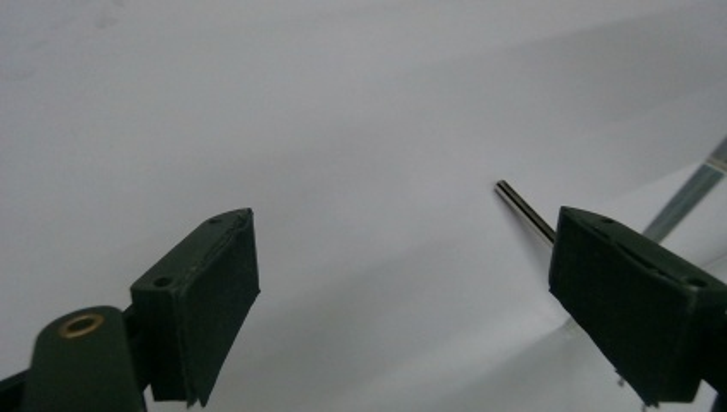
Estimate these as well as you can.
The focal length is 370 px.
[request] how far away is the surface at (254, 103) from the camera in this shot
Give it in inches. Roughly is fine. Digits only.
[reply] 8
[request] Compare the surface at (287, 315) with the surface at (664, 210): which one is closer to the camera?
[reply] surface at (287, 315)
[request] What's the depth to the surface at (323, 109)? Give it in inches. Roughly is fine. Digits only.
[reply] 8
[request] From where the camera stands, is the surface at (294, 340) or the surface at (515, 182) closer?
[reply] surface at (294, 340)
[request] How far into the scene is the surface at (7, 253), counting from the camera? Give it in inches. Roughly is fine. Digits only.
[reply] 5
